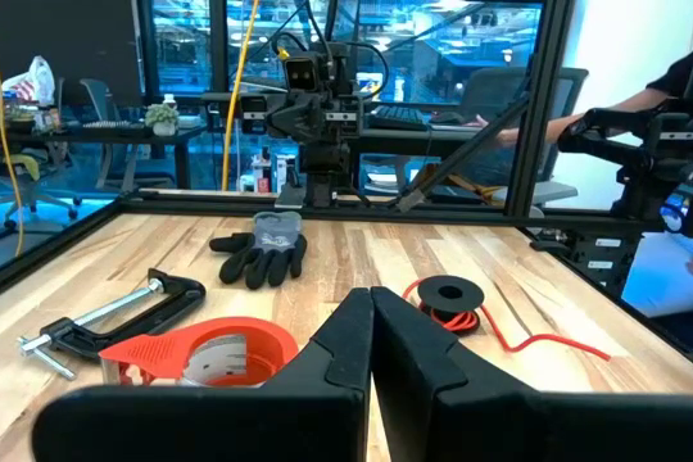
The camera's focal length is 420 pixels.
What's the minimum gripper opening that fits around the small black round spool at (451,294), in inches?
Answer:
My estimate is 2.4 inches.
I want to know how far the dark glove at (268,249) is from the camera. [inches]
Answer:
That's 22.7 inches.
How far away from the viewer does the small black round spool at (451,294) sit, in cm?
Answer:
It's about 44.7 centimetres away.
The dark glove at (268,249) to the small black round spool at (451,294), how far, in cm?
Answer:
About 25.3 centimetres, straight-line.
